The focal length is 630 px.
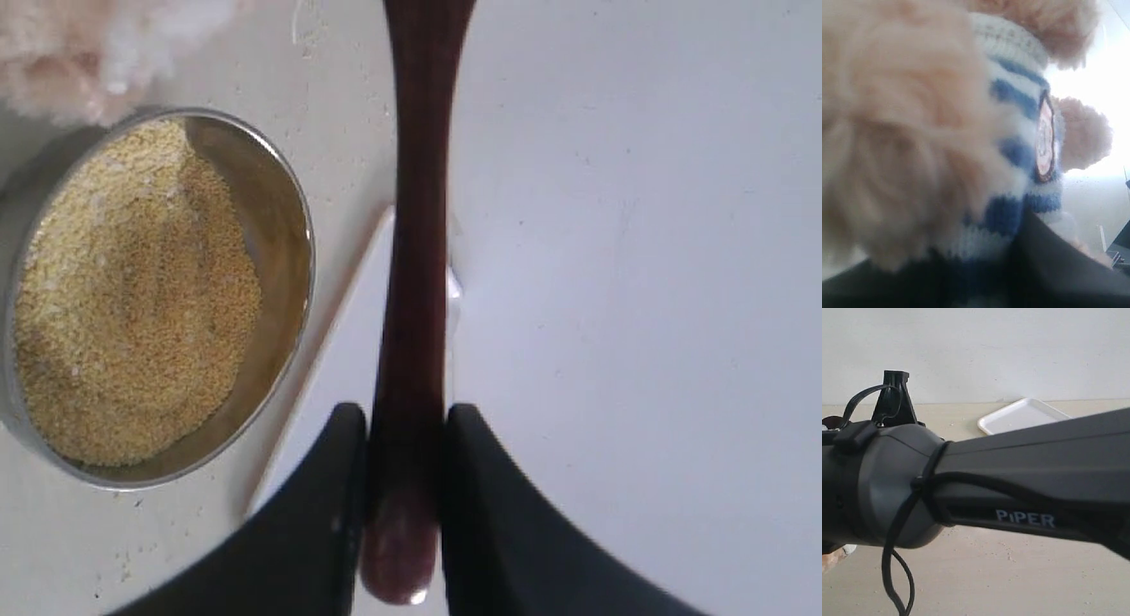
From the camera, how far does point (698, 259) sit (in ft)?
1.51

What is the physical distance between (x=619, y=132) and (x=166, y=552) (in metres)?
0.39

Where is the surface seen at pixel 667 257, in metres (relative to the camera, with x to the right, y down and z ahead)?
(0.193, -0.017, 0.472)

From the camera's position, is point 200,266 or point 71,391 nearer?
point 71,391

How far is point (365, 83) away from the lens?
0.41m

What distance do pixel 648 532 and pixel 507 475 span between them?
591mm

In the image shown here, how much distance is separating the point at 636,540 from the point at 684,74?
434 millimetres

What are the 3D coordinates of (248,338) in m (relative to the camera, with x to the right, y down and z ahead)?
(-0.074, 0.026, 0.291)

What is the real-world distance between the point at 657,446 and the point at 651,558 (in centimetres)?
13.6

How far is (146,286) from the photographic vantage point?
0.25 m

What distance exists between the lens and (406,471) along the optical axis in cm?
10.3

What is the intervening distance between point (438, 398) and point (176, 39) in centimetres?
23.7

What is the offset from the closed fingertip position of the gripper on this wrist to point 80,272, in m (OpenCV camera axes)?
(-0.110, -0.035, 0.095)

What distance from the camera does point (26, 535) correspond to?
0.860 ft

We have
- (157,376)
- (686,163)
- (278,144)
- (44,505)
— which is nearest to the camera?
(157,376)

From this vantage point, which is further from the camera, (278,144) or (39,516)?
(278,144)

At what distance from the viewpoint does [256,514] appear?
79mm

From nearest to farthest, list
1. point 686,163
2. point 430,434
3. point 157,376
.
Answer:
point 430,434, point 157,376, point 686,163

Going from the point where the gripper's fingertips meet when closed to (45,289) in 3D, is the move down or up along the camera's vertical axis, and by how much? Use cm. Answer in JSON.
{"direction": "up", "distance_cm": 2.9}

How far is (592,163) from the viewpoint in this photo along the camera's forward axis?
0.47 m

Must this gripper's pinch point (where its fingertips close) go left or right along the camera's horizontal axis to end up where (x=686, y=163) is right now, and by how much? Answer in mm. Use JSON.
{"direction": "right", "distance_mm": 190}

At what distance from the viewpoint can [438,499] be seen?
4.16 inches

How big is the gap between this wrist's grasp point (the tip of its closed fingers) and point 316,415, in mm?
323

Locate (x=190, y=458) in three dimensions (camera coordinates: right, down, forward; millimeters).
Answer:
(-86, 70, 251)

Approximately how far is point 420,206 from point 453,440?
3.9 centimetres

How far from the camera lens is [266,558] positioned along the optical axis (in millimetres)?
69

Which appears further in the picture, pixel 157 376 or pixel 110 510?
pixel 110 510
